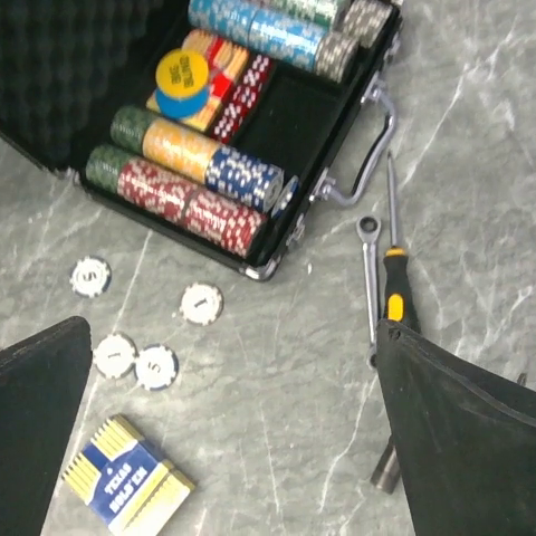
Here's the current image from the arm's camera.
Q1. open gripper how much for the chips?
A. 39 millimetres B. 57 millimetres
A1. A. 39 millimetres

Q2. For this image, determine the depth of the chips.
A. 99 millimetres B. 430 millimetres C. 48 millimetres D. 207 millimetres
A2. B. 430 millimetres

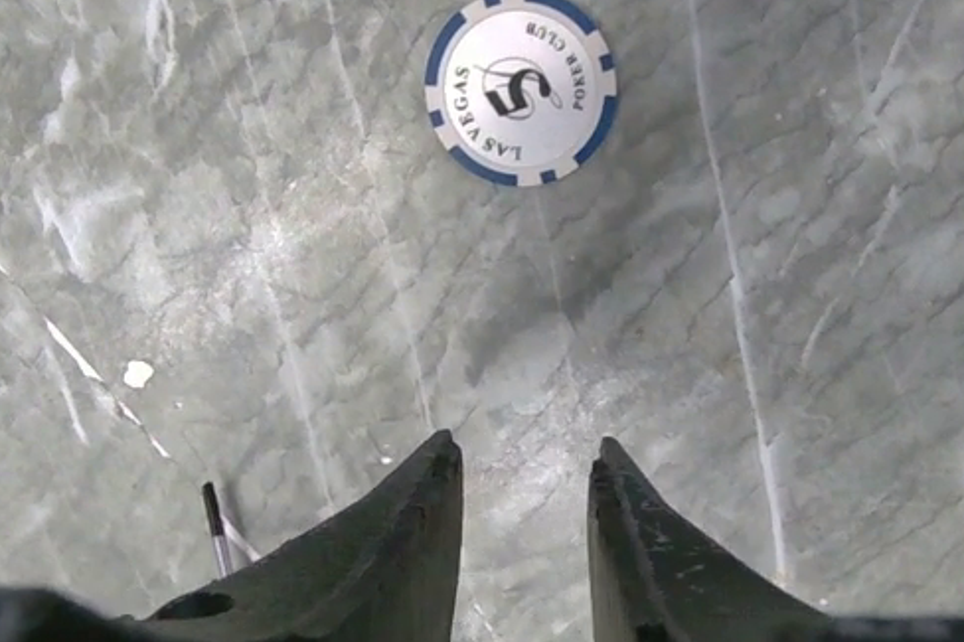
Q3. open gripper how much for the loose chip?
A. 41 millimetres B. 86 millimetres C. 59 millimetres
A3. A. 41 millimetres

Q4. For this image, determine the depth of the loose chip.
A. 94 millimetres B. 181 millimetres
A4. B. 181 millimetres

